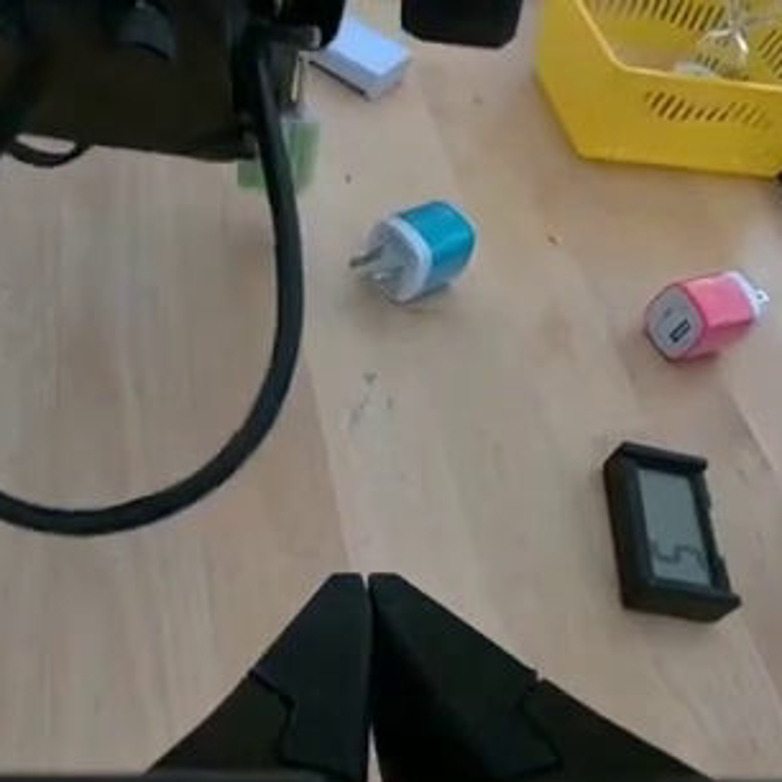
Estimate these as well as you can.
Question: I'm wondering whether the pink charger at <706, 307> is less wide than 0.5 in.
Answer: No.

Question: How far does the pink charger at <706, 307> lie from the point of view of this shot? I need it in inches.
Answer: About 13.5 in from the camera.

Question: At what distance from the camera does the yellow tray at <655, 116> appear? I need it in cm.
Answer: Around 42.0 cm.

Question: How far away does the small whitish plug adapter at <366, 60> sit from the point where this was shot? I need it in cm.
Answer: Around 42.9 cm.

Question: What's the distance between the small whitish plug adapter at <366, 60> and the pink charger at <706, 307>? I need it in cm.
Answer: Estimated: 21.5 cm.

